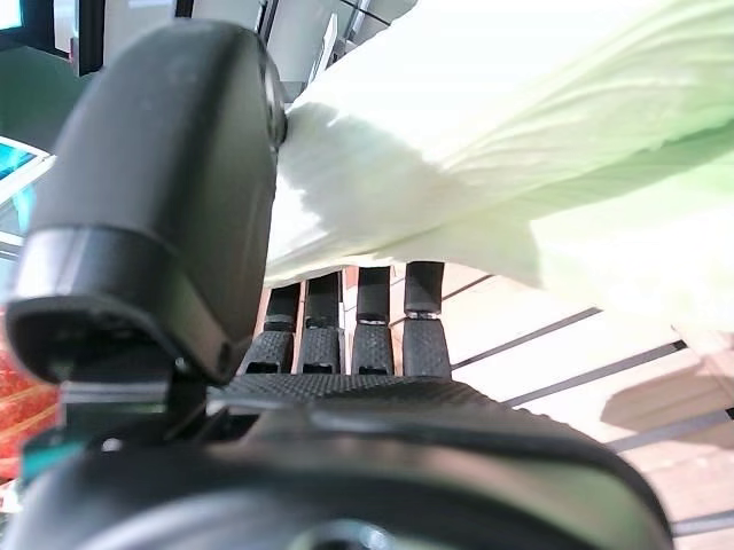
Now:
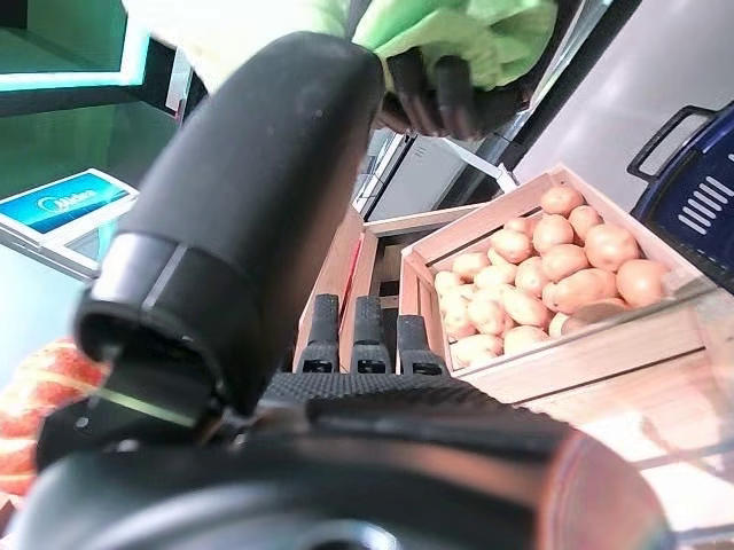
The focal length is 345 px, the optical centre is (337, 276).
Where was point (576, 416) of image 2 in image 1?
[496, 295]
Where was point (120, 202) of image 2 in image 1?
[29, 166]
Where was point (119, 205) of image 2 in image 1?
[28, 170]
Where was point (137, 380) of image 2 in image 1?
on the gripper
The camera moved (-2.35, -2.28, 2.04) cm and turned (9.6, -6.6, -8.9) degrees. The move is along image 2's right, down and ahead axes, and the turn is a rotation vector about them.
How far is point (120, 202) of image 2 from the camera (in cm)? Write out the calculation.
In image 1: (29, 166)
Lens distortion: small
Without the rotation = (29, 166) rotated by (-9.6, 6.6, 8.9) degrees = (119, 196)
Parallax in y = 196 - 202 = -6 px, too small to triangulate
Depth by eye ≈ 140.5 cm
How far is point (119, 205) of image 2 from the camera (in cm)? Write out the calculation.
In image 1: (28, 170)
Lens distortion: small
Without the rotation = (28, 170) rotated by (-9.6, 6.6, 8.9) degrees = (117, 199)
Parallax in y = 199 - 205 = -6 px, too small to triangulate
Depth by eye ≈ 138.8 cm
